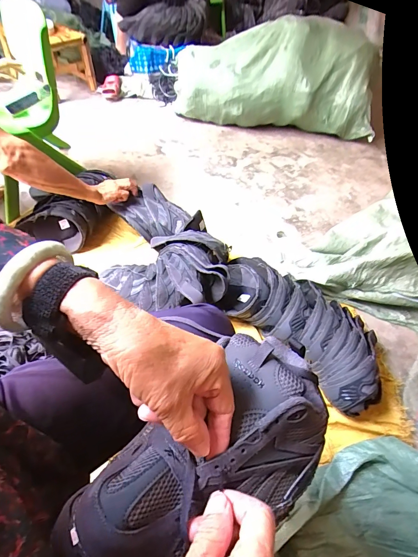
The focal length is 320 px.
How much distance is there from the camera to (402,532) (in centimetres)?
61.3

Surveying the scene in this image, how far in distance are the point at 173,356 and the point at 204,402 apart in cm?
5.8

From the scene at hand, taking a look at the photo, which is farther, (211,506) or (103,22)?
(103,22)

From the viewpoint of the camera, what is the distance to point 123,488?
0.240 meters

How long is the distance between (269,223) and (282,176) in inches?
11.68

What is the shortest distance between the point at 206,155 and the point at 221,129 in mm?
250

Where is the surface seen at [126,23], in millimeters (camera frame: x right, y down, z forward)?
(-418, -1299, 1630)

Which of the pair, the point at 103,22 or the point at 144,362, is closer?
the point at 144,362

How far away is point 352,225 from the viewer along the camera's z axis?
1.034 meters

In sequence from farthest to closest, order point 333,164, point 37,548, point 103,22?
1. point 103,22
2. point 333,164
3. point 37,548

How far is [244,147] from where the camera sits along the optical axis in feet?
4.953

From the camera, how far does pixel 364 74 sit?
1.373 m

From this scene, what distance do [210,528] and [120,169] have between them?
1.325m

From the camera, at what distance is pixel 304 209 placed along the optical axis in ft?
4.024

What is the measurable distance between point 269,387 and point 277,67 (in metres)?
1.508

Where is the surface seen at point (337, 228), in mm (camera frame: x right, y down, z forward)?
(419, -164, 1044)

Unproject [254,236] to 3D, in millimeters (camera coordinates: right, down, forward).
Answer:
(159, -146, 1112)

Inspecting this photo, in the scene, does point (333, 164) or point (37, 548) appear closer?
point (37, 548)

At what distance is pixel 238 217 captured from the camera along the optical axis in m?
1.185

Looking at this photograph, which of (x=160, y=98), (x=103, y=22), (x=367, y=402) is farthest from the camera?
(x=103, y=22)

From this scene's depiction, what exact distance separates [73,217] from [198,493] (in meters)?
0.900

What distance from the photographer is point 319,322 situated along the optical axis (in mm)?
744

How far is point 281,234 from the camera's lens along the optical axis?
101.8 cm
